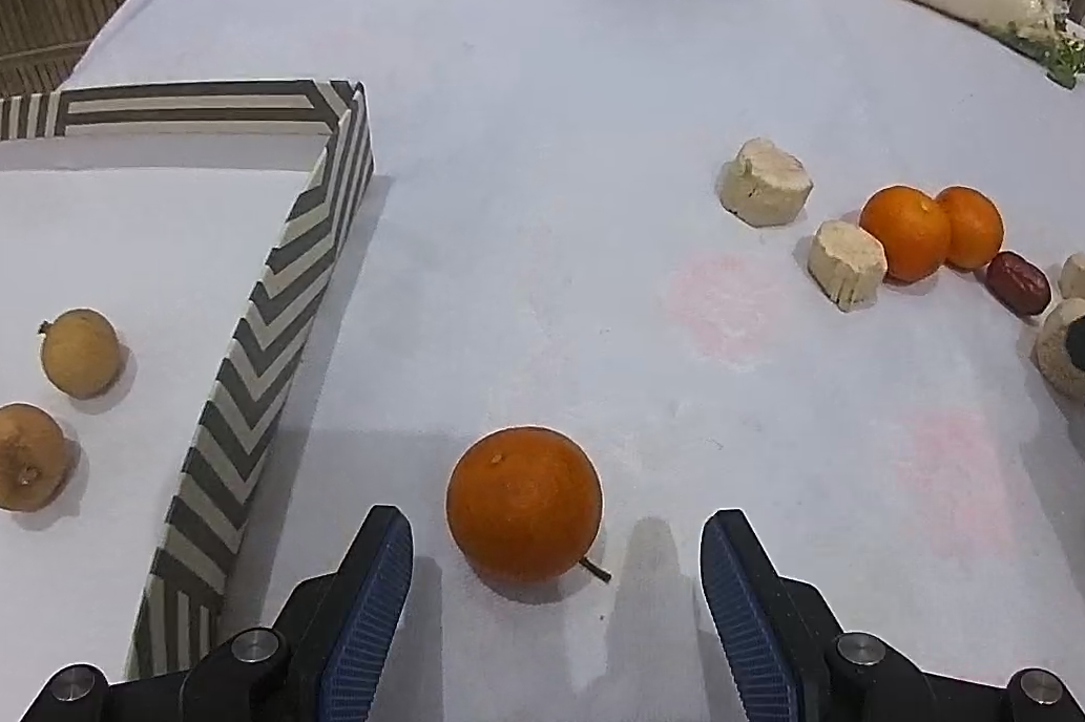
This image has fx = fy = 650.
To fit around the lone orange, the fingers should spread 3.1 cm.
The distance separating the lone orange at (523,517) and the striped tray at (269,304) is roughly 7.2 cm.
